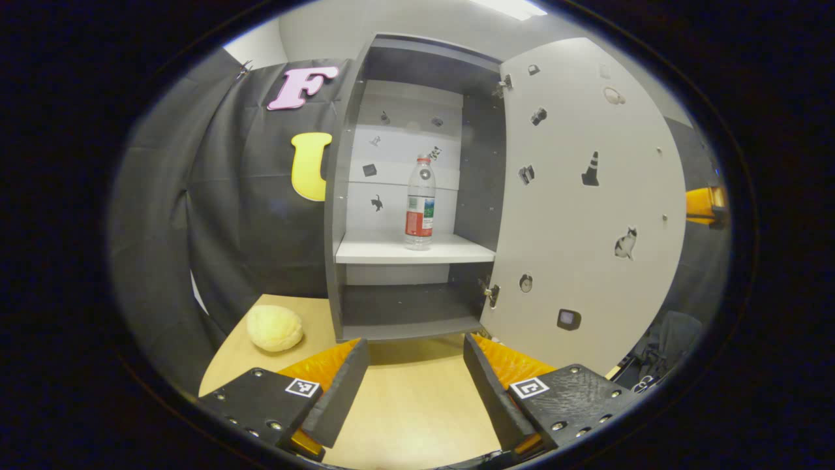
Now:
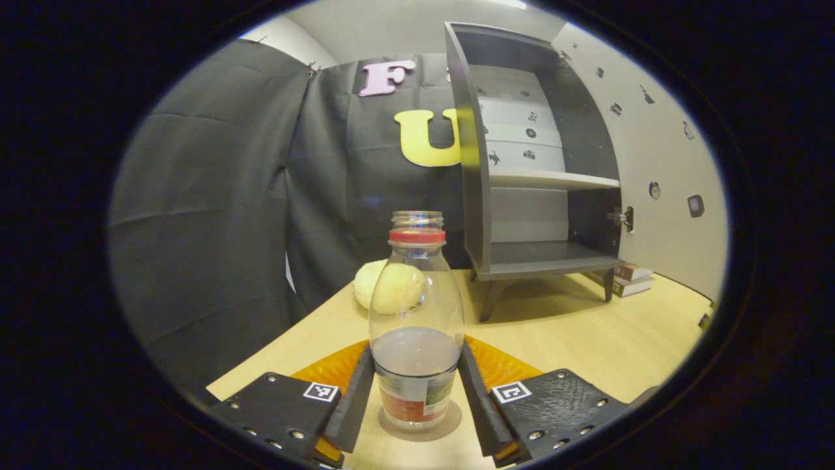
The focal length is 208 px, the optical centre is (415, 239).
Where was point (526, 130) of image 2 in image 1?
[420, 170]
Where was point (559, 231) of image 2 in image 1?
[438, 274]
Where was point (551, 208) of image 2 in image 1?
hidden
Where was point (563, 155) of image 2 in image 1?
[456, 201]
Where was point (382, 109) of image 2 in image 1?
[283, 129]
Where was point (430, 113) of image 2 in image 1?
[329, 138]
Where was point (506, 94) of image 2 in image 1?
[414, 123]
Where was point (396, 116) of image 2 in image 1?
[294, 138]
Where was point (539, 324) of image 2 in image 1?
[397, 371]
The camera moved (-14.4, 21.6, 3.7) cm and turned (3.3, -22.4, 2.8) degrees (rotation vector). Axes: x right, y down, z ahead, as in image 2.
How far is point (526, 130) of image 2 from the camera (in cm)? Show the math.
Same point in image 1: (420, 170)
Lens distortion: too large to triangulate
Depth by eye ≈ 57.1 cm
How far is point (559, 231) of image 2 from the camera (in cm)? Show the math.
Same point in image 1: (438, 274)
Lens distortion: too large to triangulate
Depth by eye ≈ 62.6 cm
